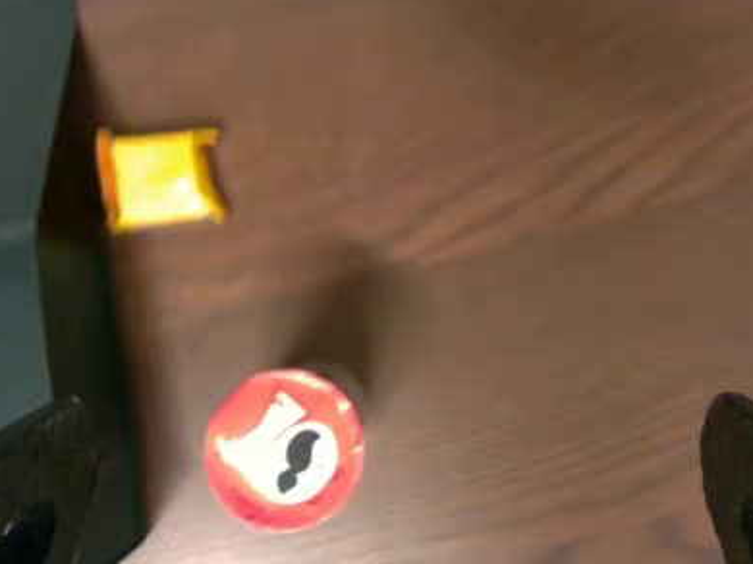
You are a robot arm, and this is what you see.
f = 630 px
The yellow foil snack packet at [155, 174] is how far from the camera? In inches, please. Around 15.1 in.
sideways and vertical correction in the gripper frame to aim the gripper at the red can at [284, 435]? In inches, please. Left 1.9 in and down 5.5 in.
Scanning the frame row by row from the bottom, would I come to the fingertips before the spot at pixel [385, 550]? No.
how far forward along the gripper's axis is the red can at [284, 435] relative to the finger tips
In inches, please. Around 5.8 in.
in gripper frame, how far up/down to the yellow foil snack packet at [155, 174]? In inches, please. Down 2.6 in.
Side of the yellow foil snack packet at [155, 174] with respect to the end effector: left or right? Left.
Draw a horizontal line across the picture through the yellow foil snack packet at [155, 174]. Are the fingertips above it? No.
